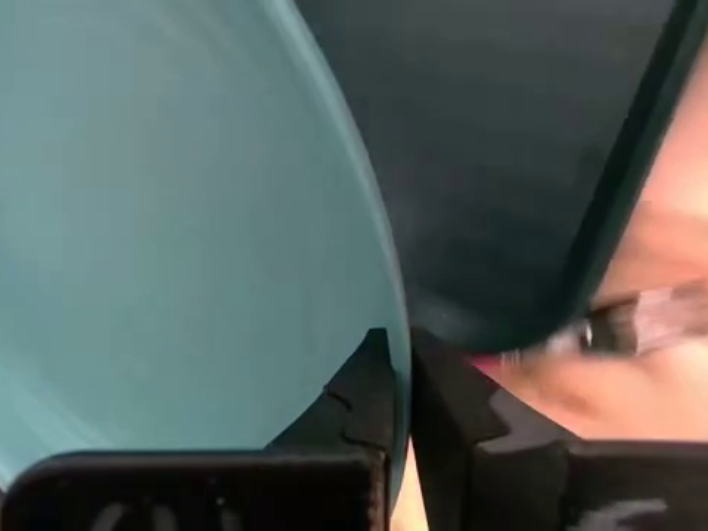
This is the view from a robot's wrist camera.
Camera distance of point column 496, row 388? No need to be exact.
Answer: The depth is 7cm.
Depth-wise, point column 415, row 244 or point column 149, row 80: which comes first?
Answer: Point column 149, row 80 is the nearer one.
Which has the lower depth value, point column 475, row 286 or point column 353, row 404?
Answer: point column 353, row 404
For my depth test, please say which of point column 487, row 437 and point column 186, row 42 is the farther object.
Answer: It would be point column 186, row 42.
